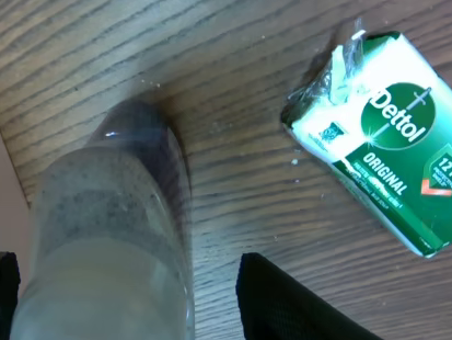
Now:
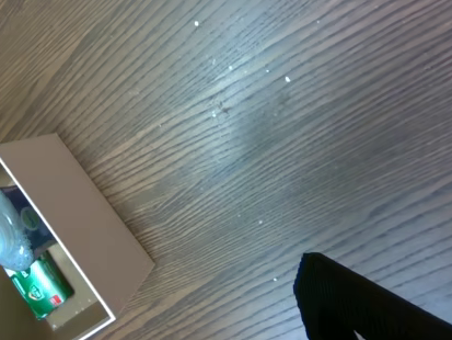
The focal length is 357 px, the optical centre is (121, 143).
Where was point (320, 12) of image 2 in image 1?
out of view
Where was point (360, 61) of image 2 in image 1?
out of view
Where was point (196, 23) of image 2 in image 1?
out of view
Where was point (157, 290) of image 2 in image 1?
out of view
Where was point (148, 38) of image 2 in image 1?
out of view
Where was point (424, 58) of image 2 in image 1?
out of view
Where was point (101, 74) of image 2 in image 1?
[88, 27]
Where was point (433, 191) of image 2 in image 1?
out of view
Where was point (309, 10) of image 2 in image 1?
out of view
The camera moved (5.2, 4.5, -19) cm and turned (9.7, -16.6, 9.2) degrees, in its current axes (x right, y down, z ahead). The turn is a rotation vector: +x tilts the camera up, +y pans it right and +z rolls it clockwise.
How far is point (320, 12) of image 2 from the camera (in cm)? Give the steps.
In image 1: out of view, so can't triangulate
Depth by eye ≈ 28.9 cm
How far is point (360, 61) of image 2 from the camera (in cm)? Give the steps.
In image 1: out of view, so can't triangulate
Depth by eye ≈ 28.3 cm
